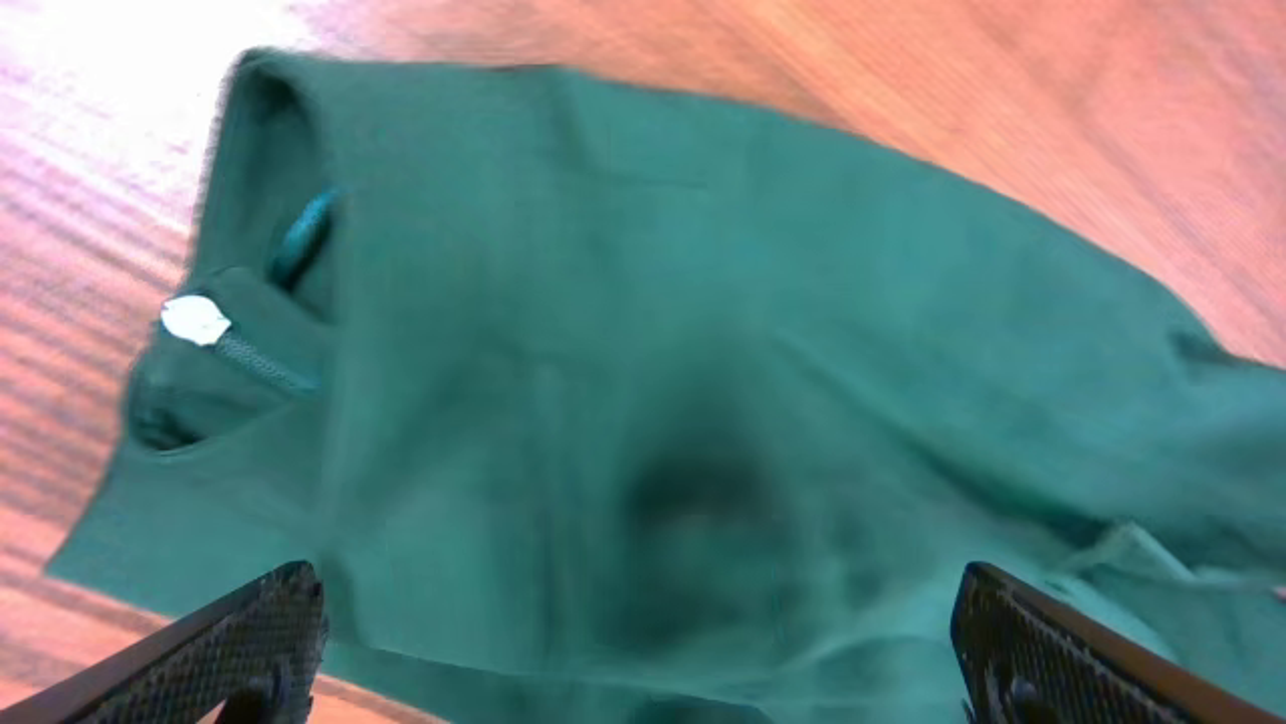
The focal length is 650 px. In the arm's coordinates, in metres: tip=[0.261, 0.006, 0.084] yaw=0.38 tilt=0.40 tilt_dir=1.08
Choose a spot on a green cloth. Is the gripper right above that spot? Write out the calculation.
Green cloth: at (734, 375)
Where the gripper would land: (534, 415)
Error right in the image ≈ 0.062 m
Error up in the image ≈ 0.009 m
Image right, in the arm's axes = (cos(yaw), sin(yaw)) = (cos(0.38), sin(0.38)) = (0.929, 0.371)
Image up, in the arm's axes = (-sin(yaw), cos(yaw)) = (-0.371, 0.929)
Move = error right × image right + error up × image up = 0.062 × (0.929, 0.371) + 0.009 × (-0.371, 0.929) = (0.054, 0.031) m
New position = tip + move = (0.261, 0.006) + (0.054, 0.031) = (0.315, 0.037) m
Distance to move = √(0.054² + 0.031²) = 0.062 m
Lined up (within 0.02 m)? 0.062 ≥ 0.02, so no
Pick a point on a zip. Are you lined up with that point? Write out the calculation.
Zip: at (193, 320)
Where the gripper would land: (534, 415)
Error right in the image ≈ -0.080 m
Error up in the image ≈ 0.031 m
Image right, in the arm's axes = (cos(yaw), sin(yaw)) = (cos(0.38), sin(0.38)) = (0.929, 0.371)
Image up, in the arm's axes = (-sin(yaw), cos(yaw)) = (-0.371, 0.929)
Move = error right × image right + error up × image up = -0.080 × (0.929, 0.371) + 0.031 × (-0.371, 0.929) = (-0.086, -0.001) m
New position = tip + move = (0.261, 0.006) + (-0.086, -0.001) = (0.175, 0.005) m
Distance to move = √((-0.086)² + (-0.001)²) = 0.086 m
Lined up (within 0.02 m)? 0.086 ≥ 0.02, so no
